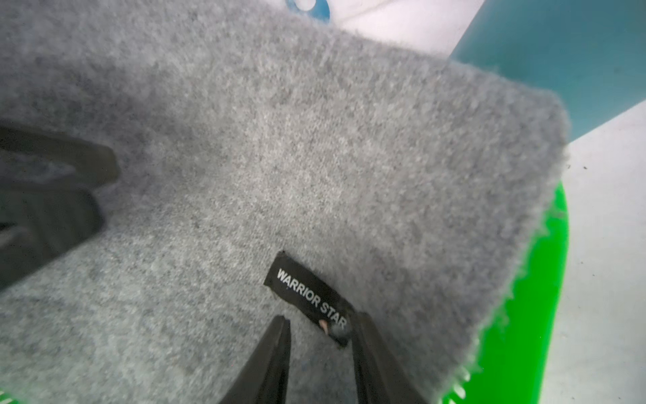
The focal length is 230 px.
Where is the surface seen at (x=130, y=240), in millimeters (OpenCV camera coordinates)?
(-109, 23, 130)

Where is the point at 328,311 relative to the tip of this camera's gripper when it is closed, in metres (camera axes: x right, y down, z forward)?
(0.004, 0.001, 0.015)

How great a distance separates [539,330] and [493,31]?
0.411ft

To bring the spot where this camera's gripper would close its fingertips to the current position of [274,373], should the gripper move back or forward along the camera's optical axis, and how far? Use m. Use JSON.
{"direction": "back", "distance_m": 0.020}

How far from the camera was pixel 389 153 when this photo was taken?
10.4 centimetres

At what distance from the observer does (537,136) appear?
0.09m

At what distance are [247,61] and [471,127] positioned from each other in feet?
0.37

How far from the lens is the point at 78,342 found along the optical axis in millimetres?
120

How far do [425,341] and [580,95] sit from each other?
0.13 metres

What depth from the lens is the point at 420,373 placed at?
94 millimetres

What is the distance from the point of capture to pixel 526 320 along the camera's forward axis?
0.314ft

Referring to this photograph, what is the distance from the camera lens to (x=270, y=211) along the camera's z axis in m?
0.13

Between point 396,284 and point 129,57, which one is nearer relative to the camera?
point 396,284

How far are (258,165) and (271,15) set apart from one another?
0.07 meters

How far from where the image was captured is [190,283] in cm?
12.4

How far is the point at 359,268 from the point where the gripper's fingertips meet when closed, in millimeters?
31

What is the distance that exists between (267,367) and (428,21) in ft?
1.04

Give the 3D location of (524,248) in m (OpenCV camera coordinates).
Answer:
(0.080, 0.018, 0.088)

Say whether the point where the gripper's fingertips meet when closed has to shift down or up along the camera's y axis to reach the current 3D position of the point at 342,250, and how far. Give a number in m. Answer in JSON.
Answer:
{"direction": "up", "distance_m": 0.026}

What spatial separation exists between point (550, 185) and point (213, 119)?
0.520 ft

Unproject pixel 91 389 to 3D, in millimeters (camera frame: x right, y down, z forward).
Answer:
(-118, 92, 116)

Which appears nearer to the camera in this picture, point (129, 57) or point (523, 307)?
point (523, 307)

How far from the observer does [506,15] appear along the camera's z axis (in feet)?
0.33

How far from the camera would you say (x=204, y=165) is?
13.3 cm

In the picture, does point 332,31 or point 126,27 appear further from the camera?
point 126,27
